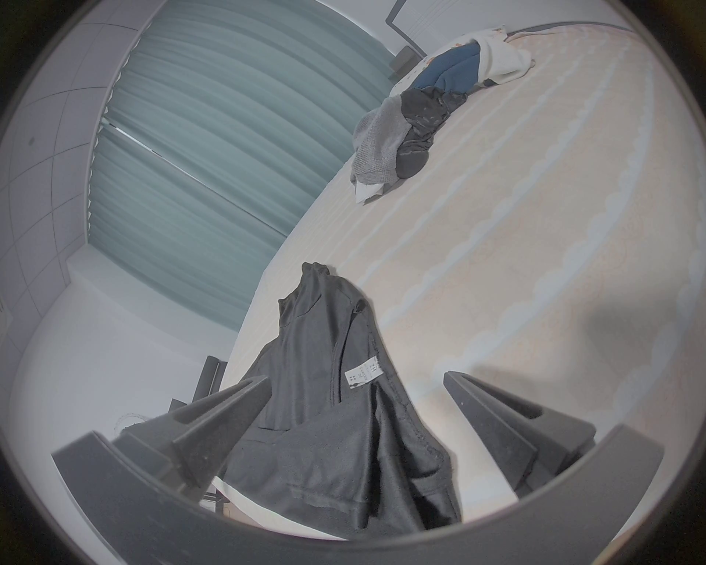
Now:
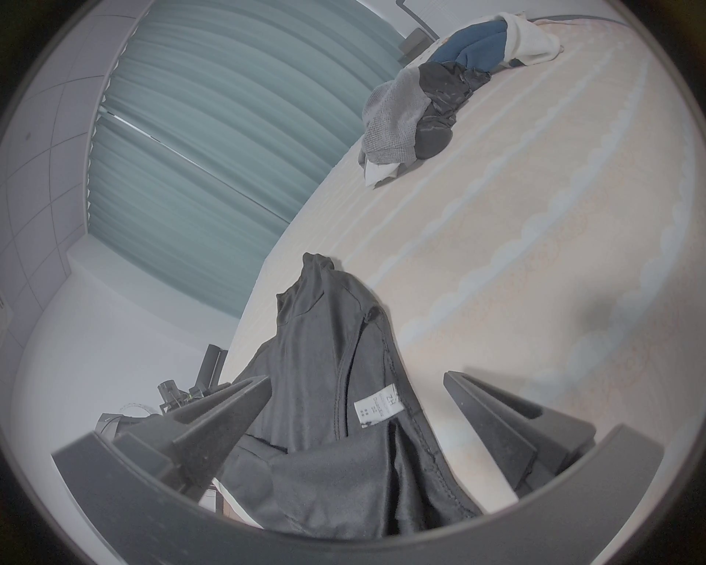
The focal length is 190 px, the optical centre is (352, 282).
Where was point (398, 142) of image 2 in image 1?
[381, 166]
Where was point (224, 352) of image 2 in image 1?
[223, 363]
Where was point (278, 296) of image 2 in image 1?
[280, 301]
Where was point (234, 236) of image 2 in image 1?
[234, 249]
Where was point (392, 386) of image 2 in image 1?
[374, 358]
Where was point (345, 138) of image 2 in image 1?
[339, 153]
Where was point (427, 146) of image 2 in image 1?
[407, 168]
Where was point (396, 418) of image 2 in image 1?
[377, 381]
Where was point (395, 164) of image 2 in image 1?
[380, 184]
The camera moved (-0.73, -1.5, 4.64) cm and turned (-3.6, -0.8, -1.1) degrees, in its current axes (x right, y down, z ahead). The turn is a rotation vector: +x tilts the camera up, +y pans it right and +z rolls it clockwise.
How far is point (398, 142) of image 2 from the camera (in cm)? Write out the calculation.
Same point in image 1: (381, 166)
Lens distortion: too large to triangulate
Depth ≈ 22.0 cm
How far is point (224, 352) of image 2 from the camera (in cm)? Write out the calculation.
Same point in image 1: (223, 363)
Lens distortion: too large to triangulate
Depth ≈ 193.6 cm
